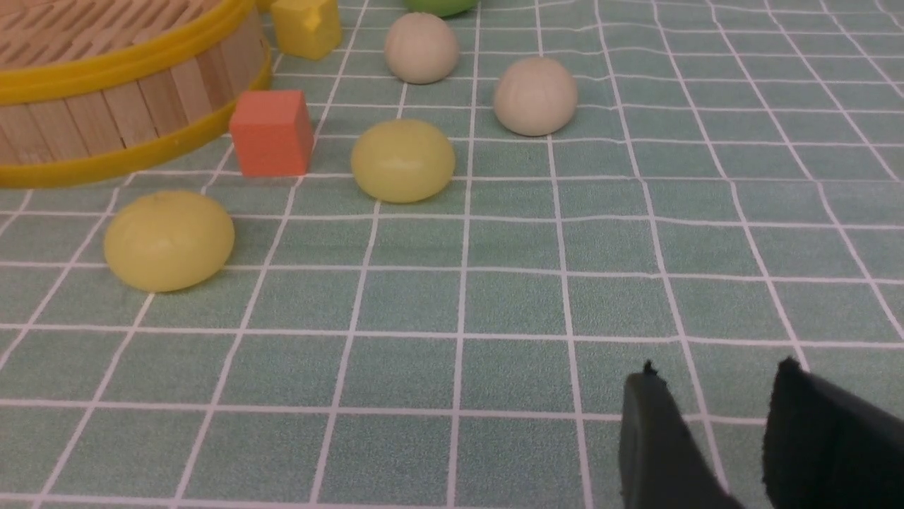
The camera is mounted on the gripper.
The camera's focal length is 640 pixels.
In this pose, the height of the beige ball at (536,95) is 35 millimetres.
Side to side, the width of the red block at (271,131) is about 46 millimetres.
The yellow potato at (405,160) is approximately 55 millimetres in width.
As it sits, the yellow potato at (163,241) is 38 millimetres tall.
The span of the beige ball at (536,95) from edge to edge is 50 millimetres.
